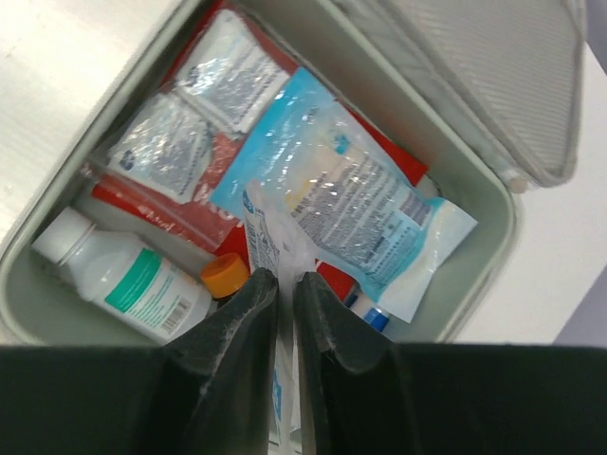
[request] Could you estimate how far the crinkly blue packet at x=350, y=199 is from the camera?
(1) 0.408 meters
(2) 0.114 meters
(3) 0.174 meters
(4) 0.267 meters
[reply] (4)
[request] How far does the round white bottle at x=132, y=280 lie from the point of view of this shot?
(1) 0.087 meters
(2) 0.357 meters
(3) 0.139 meters
(4) 0.223 meters
[reply] (4)
[request] I want to know how far the spot at x=443, y=214 is from the camera.
(1) 0.295 meters
(2) 0.166 meters
[reply] (1)
[request] From this vantage point, how far off is the spot at x=11, y=139?
(1) 0.228 meters
(2) 0.454 meters
[reply] (1)
[request] What is the depth value of the spot at x=207, y=343?
(1) 0.077 meters
(2) 0.029 meters
(3) 0.018 meters
(4) 0.047 meters
[reply] (1)
[request] hey which is further back, the spot at x=255, y=326 or the spot at x=452, y=52
(1) the spot at x=452, y=52
(2) the spot at x=255, y=326
[reply] (1)
[request] Depth reading at the spot at x=538, y=38?
(1) 0.487 meters
(2) 0.857 meters
(3) 0.277 meters
[reply] (3)
